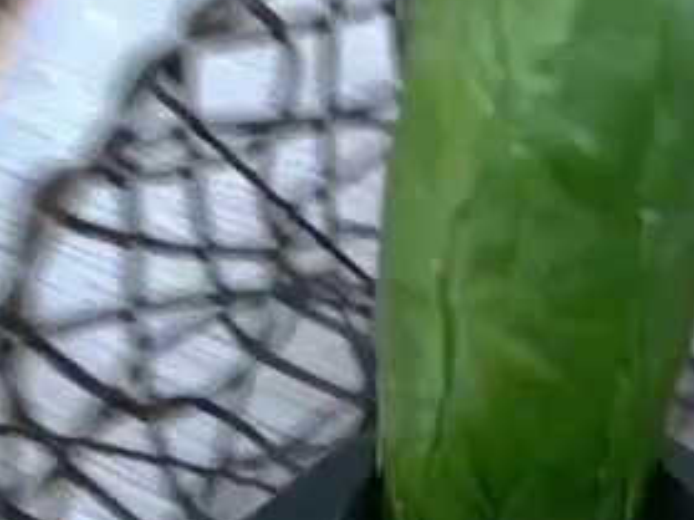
what is distance of the cucumber @ <541, 277> to the camera
In mm, please. Digits only.
Answer: 74
Which has more distance from the camera: the point at <222, 217> or the point at <80, 43>?
Answer: point at <80, 43>
Farther one, the point at <264, 28> or the point at <600, 404>?
Answer: point at <264, 28>
